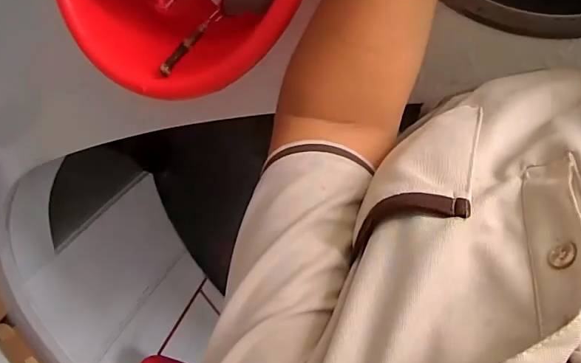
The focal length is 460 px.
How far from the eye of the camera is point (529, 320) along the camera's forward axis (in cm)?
16.0

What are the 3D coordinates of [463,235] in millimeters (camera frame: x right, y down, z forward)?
(73, 25, 188)

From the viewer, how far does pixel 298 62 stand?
0.287 meters

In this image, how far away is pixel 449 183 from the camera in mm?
206

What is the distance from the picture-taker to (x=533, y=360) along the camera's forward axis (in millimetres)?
134

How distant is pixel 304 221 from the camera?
237mm

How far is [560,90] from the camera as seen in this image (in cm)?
25.6

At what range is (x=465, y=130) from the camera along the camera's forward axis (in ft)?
0.782

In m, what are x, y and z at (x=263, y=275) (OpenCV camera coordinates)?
(-0.016, 0.046, 0.226)

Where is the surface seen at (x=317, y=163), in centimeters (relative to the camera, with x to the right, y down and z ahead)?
(1.5, -1.0, 25.8)

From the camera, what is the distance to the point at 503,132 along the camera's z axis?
23.4 cm

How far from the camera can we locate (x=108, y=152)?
1903mm
